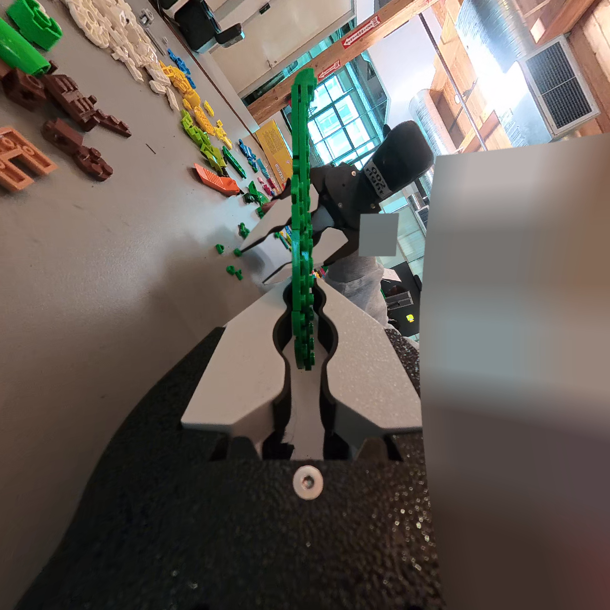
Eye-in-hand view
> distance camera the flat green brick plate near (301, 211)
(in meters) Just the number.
0.105
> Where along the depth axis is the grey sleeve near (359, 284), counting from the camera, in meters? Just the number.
0.360
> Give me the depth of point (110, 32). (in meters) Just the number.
0.188
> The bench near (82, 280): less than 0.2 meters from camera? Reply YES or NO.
YES.
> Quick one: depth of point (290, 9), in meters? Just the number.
3.599
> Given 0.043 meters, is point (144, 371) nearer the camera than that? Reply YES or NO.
NO.
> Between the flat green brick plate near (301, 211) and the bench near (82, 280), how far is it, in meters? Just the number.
0.089
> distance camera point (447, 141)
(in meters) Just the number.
4.340
